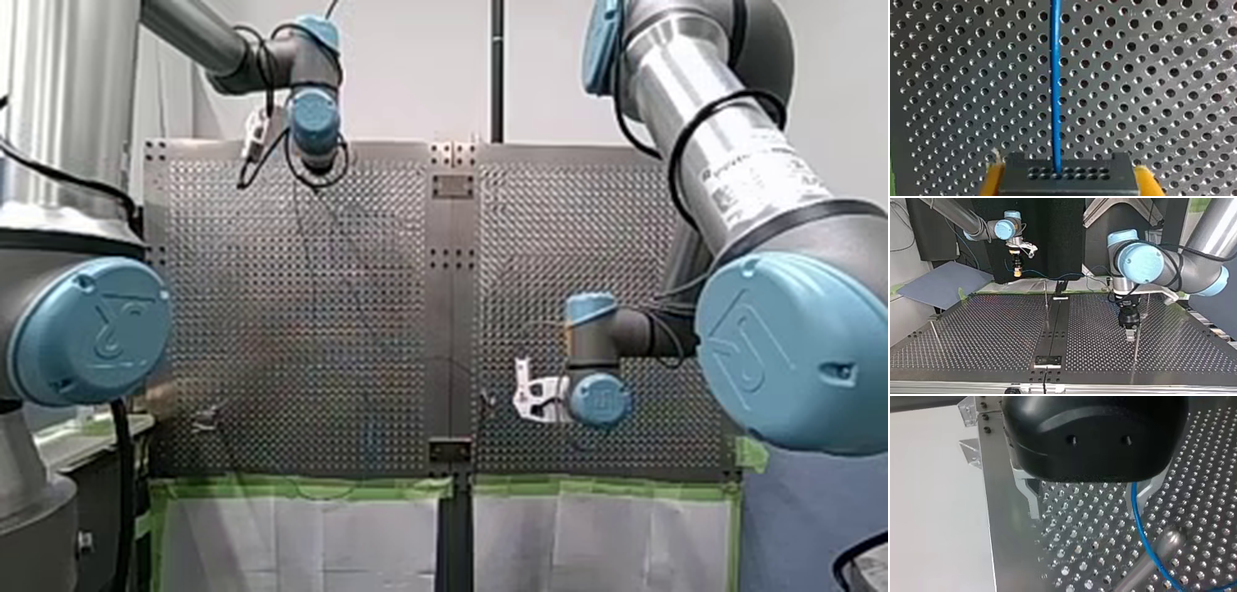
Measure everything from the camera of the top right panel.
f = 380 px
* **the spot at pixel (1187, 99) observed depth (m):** 0.35
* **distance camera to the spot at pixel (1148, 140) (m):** 0.38
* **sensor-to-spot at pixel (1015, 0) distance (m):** 0.35
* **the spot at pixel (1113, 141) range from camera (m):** 0.39
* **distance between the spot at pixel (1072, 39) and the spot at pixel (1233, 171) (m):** 0.20
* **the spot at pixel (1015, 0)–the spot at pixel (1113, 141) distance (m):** 0.16
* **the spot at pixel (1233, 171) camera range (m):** 0.37
